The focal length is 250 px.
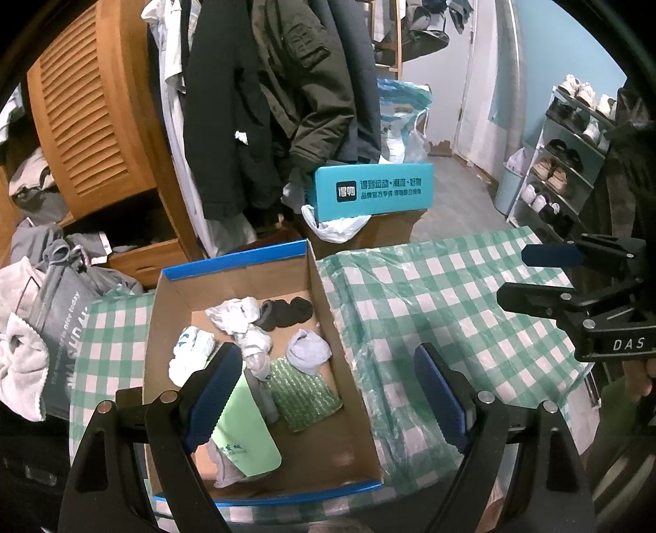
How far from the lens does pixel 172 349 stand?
292mm

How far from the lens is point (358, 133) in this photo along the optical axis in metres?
0.568

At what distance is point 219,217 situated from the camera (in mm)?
575

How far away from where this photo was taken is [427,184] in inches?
25.08

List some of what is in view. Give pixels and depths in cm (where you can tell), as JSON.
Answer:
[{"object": "wooden wardrobe", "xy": [94, 123]}, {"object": "shoe rack", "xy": [574, 144]}, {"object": "teal box", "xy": [373, 191], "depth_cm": 60.3}, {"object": "light green packet", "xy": [246, 427], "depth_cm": 23.0}, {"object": "green textured cloth", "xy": [304, 396], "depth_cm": 29.6}, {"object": "white-and-blue sock", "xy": [191, 355], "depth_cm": 28.0}]

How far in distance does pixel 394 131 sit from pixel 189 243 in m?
0.745

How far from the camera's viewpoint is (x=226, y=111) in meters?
0.446

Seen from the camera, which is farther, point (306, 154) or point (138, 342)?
point (306, 154)

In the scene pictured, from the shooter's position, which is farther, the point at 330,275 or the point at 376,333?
the point at 330,275

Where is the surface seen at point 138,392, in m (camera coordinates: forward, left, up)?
(0.291, 0.305, -0.189)

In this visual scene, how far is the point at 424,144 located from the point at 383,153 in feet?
0.512

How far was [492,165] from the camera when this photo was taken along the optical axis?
1.415 m

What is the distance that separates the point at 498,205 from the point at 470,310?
4.112 ft

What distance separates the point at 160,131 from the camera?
530 mm

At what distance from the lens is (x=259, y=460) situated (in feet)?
0.656

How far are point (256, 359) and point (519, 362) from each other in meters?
0.426

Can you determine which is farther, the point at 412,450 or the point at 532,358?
the point at 532,358

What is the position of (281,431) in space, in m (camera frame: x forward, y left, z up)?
(0.276, 0.058, -0.200)
